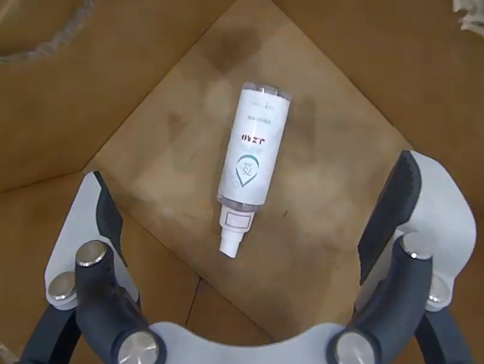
### How wide do my fingers need to spread to hold the white spray bottle (millimeters)? Leave out the unit.
38

### Work out how far the white spray bottle is from the camera's viewpoint. In millimeters, please. Leave out the unit.
218

### Next: overall length of the white spray bottle. In millimeters, please. Leave out the unit.
137

